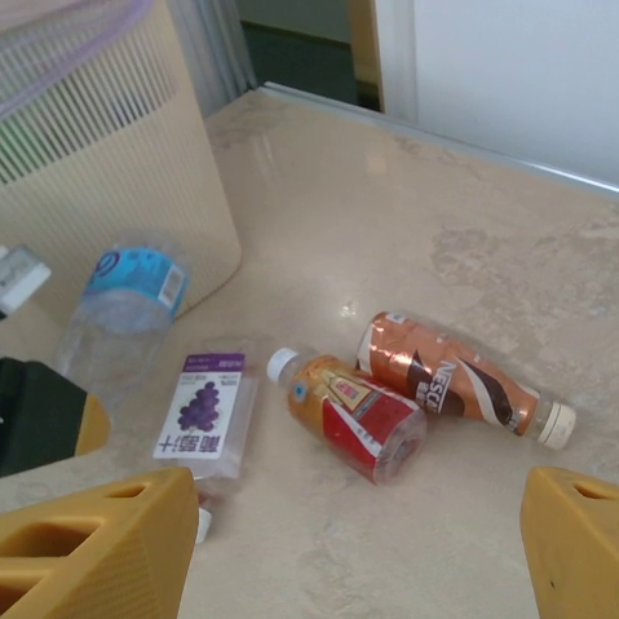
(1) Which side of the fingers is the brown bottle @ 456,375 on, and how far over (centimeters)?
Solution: Right: 6.9 centimeters
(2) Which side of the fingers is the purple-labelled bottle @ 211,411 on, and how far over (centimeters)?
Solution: Left: 11.5 centimeters
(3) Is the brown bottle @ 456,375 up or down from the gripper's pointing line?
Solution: Down
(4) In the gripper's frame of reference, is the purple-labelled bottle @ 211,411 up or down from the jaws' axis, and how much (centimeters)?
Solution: Down: 17.4 centimeters
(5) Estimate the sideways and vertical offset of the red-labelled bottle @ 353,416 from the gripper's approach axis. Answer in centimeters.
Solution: Left: 0.5 centimeters; down: 15.3 centimeters
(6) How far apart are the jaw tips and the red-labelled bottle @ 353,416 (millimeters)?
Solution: Approx. 261 millimeters
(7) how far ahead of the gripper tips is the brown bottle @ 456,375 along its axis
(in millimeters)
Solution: Approx. 240 millimeters
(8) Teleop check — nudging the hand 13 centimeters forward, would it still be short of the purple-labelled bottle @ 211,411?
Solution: Yep
